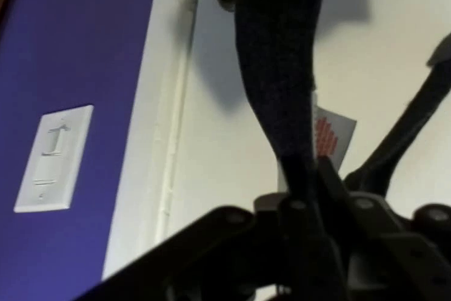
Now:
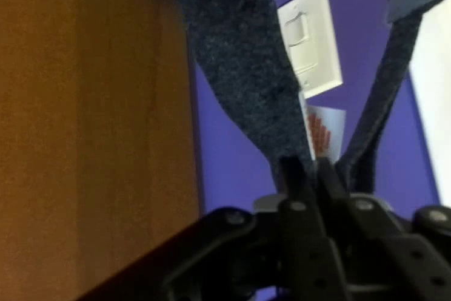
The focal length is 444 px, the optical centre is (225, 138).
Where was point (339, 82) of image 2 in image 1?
[66, 204]
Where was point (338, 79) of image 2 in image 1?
[67, 201]
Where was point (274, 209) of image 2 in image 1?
on the gripper
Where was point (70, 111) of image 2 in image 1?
out of view
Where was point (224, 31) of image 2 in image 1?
moved
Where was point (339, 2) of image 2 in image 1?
[95, 128]
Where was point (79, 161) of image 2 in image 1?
out of view
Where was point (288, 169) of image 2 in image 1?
on the gripper
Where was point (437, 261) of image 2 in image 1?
on the gripper
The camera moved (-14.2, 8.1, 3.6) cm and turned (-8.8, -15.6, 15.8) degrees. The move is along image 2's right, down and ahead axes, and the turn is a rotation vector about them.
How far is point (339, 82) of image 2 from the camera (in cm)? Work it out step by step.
Same point in image 1: (66, 204)
Lens distortion: small
Without the rotation = (66, 204) rotated by (8.8, 15.6, -15.8) degrees = (206, 156)
Shift in x = 206 - 339 = -133 px
Pixels from centre = 206 - 225 = -19 px
Depth = (focal length × move right - pixels from centre × move ahead) / shift = (444 × (-14.2) - (-19) × 3.6) / (-133) = (-6304.8 - (-68.4)) / (-133) = -6236.4 / (-133) = 46.9 cm
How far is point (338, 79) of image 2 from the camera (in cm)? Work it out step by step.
Same point in image 1: (67, 201)
Lens distortion: small
Without the rotation = (67, 201) rotated by (8.8, 15.6, -15.8) degrees = (206, 153)
Shift in x = 206 - 338 = -132 px
Pixels from centre = 206 - 225 = -19 px
Depth = (focal length × move right - pixels from centre × move ahead) / shift = (444 × (-14.2) - (-19) × 3.6) / (-132) = (-6304.8 - (-68.4)) / (-132) = -6236.4 / (-132) = 47.2 cm
